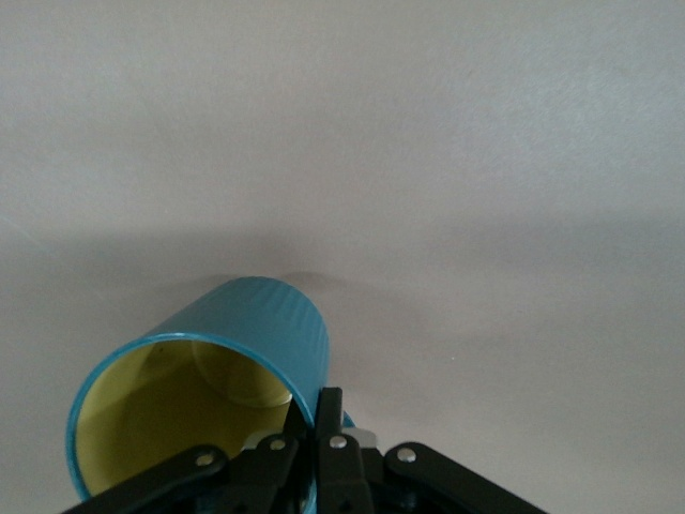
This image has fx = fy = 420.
<question>Let me check the distance from point (275, 238) to point (82, 139). [millimetres] A rough figure will do. Format: JSON</question>
<answer>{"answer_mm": 129}</answer>
<question>Could you work out the distance between point (258, 70) and point (77, 379) in millimetres? A rough figure will do. Format: JSON</question>
<answer>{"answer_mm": 234}</answer>
<question>Tell me the distance from the viewpoint to point (258, 70). [millimetres] A rough figure will do. Format: JSON</question>
<answer>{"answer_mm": 236}</answer>
<question>distance camera point (77, 379)
[millimetres] A rough figure will do. Format: JSON</question>
<answer>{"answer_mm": 277}</answer>
<question>How far is point (82, 139) from me, looking through this camera in millimetres? A rough figure will do. Format: JSON</question>
<answer>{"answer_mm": 247}</answer>
<question>What's the camera depth reading for point (16, 78) in millimetres? A rough figure will do. Format: JSON</question>
<answer>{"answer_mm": 241}</answer>
<question>From where this photo was taken, how far away is point (337, 30) in millimetres? A rough figure will do. Format: JSON</question>
<answer>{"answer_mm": 232}</answer>
<question>In this picture, how far from the camera is point (275, 238) in millimetres? A rough figure will do. Format: JSON</question>
<answer>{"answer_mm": 254}</answer>
